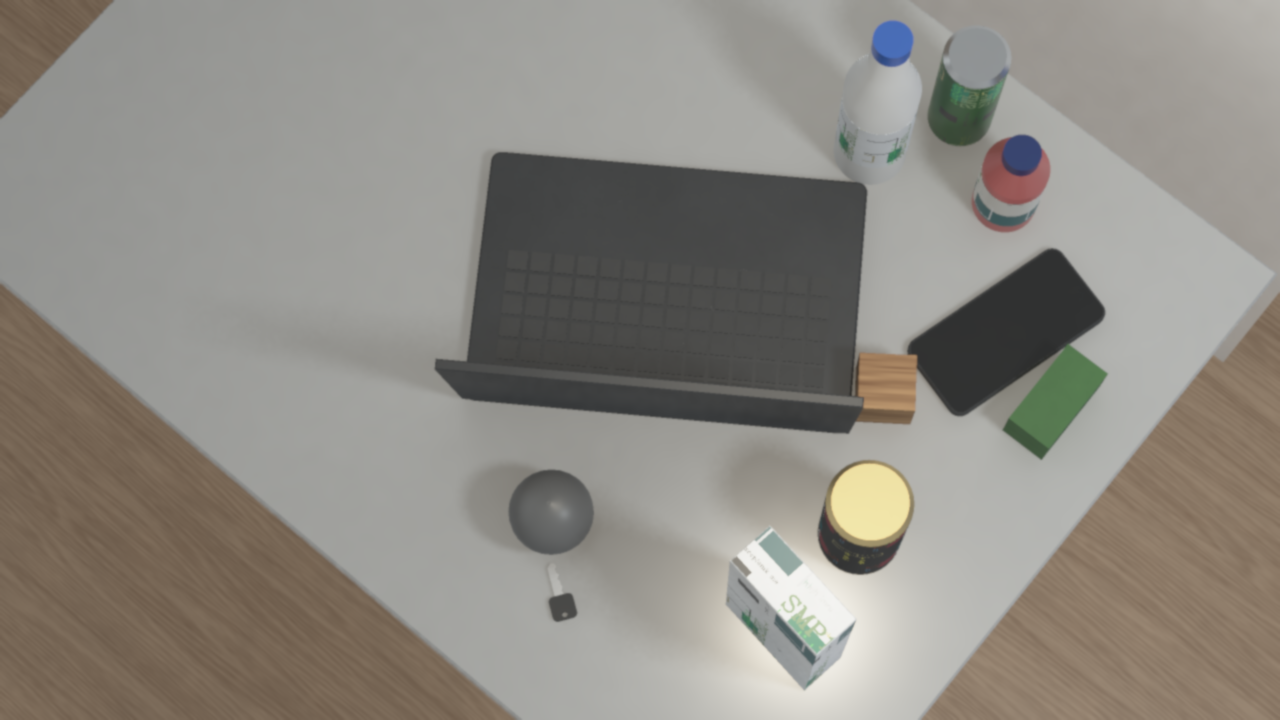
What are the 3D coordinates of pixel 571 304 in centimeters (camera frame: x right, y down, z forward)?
(-5.5, -4.5, 194.3)

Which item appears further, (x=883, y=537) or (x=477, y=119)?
(x=477, y=119)

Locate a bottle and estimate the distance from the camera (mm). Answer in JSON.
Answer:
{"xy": [1010, 183], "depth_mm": 1879}

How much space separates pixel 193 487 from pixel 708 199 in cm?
94.6

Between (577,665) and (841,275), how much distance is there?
37.9 cm

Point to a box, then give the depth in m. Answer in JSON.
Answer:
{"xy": [788, 608], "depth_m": 1.701}

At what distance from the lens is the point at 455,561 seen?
190.0 centimetres

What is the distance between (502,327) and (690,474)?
0.632 ft

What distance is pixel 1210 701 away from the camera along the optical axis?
2.597 metres

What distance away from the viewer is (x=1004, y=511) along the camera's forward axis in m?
1.903

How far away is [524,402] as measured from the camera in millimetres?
1909

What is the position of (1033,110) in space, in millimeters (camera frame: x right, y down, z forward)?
(326, -207, 1994)

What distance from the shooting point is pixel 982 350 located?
1.931 m

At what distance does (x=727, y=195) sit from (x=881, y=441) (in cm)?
23.8

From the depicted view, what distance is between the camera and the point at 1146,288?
195.1cm

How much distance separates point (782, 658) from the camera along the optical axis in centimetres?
184.0

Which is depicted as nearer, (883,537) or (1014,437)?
(883,537)

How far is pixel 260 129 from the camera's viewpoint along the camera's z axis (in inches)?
78.82

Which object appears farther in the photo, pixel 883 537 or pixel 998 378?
pixel 998 378
